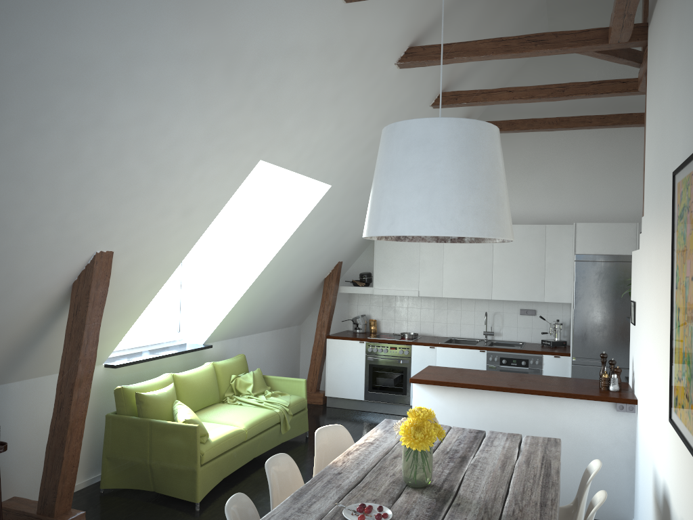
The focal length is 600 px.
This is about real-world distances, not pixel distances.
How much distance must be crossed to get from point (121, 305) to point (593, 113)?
19.3 feet

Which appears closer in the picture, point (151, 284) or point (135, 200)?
point (135, 200)

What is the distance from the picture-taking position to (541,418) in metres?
4.57

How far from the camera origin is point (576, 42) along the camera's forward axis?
4461 mm

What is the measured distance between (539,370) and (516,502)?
4.30m

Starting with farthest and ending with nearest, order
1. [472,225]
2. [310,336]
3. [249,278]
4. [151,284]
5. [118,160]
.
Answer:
[310,336] → [249,278] → [151,284] → [118,160] → [472,225]

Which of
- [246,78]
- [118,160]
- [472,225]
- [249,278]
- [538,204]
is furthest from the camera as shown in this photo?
[538,204]

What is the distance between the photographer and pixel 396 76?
16.9 feet

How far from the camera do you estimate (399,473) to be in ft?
9.87

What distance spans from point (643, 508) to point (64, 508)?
3758 millimetres

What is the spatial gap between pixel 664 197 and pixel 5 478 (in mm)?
4548

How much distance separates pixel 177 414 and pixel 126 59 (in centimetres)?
284

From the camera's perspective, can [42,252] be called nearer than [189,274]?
Yes

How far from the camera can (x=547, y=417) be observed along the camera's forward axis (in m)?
4.56

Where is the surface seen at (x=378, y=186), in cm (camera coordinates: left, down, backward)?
(-14, -33, -267)

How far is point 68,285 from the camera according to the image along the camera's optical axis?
12.5 feet

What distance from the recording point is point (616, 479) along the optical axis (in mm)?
4385

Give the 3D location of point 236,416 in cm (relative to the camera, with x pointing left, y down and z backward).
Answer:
(98, 139, -533)

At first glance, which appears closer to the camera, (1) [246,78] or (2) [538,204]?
(1) [246,78]

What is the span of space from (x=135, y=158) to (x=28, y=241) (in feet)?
2.39

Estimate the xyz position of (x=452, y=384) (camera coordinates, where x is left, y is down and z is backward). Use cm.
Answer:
(-84, 99, -476)

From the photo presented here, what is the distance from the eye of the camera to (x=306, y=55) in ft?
12.9

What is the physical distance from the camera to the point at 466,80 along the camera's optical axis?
21.3 ft
